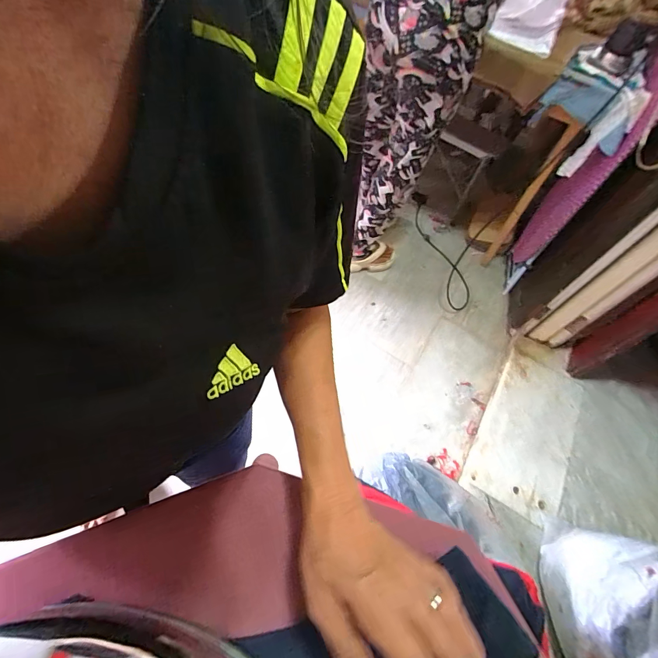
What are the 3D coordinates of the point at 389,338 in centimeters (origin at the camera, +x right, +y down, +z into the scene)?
(24.3, 3.9, 146.7)

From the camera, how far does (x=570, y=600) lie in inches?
36.18

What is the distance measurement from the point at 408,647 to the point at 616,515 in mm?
1325

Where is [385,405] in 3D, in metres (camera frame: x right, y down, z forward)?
(0.210, 0.286, 1.357)

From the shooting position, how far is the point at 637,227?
40.89 inches

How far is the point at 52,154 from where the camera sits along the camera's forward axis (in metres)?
0.115

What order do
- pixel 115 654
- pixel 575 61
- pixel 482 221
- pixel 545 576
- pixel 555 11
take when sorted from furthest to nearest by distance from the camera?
1. pixel 482 221
2. pixel 555 11
3. pixel 575 61
4. pixel 545 576
5. pixel 115 654

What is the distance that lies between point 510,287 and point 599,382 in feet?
1.669

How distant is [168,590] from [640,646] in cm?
94.1

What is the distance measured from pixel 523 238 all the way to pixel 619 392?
0.683 metres

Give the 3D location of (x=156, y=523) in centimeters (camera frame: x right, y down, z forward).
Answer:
(-16.2, 18.3, 34.2)

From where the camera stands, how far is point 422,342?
57.03 inches

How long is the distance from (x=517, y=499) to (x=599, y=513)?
0.269 m

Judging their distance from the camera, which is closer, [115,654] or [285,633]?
[115,654]

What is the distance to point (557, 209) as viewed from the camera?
1.325 m

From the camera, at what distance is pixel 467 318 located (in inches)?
62.72

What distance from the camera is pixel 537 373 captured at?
4.659 ft

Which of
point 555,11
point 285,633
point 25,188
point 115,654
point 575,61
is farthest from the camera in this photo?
point 555,11

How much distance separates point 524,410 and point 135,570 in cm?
132.0

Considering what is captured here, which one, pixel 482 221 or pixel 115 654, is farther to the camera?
pixel 482 221

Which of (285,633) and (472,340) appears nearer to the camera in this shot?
(285,633)

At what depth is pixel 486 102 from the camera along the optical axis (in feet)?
6.517

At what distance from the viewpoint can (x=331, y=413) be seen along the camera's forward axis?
0.338 metres
